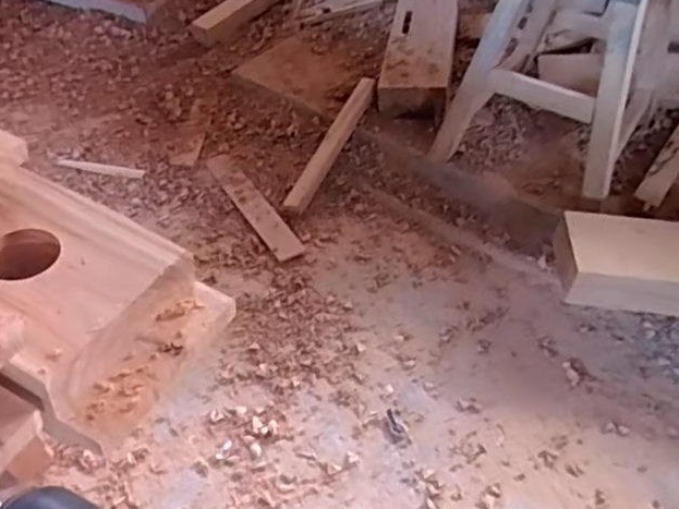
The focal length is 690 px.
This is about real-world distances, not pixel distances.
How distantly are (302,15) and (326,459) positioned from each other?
121.6 centimetres

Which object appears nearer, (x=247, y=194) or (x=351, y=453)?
(x=351, y=453)

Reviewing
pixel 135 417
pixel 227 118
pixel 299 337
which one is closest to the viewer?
pixel 135 417

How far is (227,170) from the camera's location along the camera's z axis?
147.6cm

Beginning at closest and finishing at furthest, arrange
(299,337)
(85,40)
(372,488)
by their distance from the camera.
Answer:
(372,488) → (299,337) → (85,40)

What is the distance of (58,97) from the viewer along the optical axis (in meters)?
1.654

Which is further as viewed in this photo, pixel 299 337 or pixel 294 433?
pixel 299 337

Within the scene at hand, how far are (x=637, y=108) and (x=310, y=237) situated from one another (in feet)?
2.252

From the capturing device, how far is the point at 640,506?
1.000m

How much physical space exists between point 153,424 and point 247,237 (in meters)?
0.428

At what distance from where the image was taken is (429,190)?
1.417 m

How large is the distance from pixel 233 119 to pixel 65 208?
1.169 metres

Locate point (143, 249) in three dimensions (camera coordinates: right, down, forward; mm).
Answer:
(-118, -3, 413)

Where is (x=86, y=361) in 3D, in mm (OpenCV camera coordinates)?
(-135, 57, 366)

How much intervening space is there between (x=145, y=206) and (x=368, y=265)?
47.5 cm

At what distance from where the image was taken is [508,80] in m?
1.260

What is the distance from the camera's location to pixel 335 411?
110.0 cm

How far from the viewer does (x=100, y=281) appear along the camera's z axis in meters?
0.395

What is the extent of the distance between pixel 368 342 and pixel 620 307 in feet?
1.405

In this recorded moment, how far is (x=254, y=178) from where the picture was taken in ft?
4.789

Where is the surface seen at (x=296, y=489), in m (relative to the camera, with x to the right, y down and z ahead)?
(-0.062, 0.339, 1.010)

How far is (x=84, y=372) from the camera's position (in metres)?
0.368

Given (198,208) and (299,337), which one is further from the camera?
(198,208)
